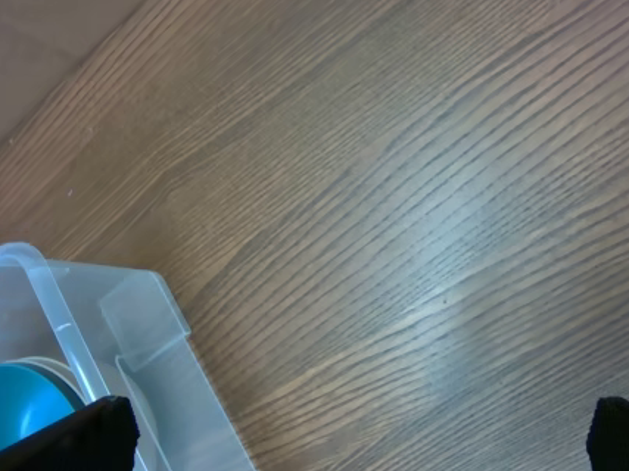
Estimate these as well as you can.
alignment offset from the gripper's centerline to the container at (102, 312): left by 0.241 metres, then down by 0.169 metres
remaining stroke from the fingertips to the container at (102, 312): 0.310 metres
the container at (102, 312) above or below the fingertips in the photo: above
